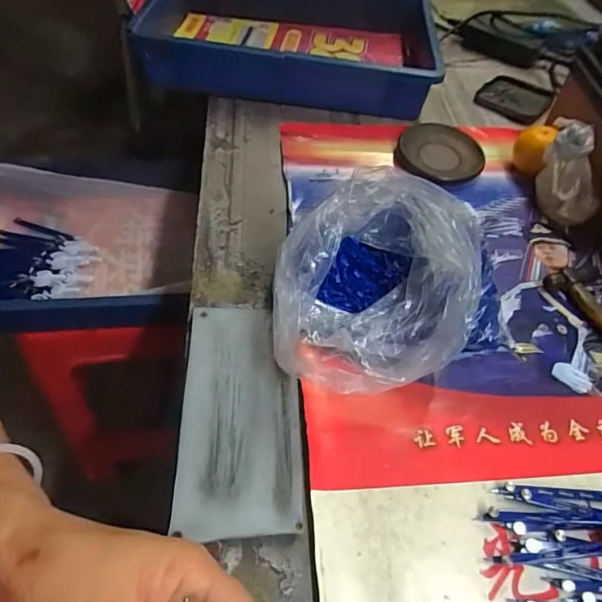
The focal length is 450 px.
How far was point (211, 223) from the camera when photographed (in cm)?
50.8

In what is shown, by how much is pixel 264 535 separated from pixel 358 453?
9.5 cm

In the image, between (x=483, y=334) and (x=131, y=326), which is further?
(x=131, y=326)

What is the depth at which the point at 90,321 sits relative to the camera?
1.954ft

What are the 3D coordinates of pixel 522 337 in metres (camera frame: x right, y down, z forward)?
(0.218, 0.036, 0.436)

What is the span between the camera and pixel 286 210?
0.529 meters

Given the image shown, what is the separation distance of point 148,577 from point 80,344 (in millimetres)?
501

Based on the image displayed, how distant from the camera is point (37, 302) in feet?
1.825

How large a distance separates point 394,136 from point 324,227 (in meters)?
0.330

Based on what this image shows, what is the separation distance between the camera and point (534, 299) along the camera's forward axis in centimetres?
47.5

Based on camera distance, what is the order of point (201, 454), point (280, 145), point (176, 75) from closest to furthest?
point (201, 454), point (280, 145), point (176, 75)

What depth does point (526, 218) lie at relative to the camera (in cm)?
54.9

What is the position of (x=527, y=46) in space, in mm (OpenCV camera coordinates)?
(414, -462, 833)

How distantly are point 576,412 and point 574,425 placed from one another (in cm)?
1.3

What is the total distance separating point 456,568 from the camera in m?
0.306

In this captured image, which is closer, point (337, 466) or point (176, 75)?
point (337, 466)

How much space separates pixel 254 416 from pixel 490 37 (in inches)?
33.23

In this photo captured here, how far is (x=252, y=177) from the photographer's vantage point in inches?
22.34

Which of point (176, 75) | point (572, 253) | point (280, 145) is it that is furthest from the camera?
point (176, 75)

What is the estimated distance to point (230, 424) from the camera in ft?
1.157

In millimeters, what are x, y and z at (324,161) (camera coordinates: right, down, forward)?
(31, -180, 592)

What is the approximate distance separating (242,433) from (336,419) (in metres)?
0.078

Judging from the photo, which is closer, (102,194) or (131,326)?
(131,326)
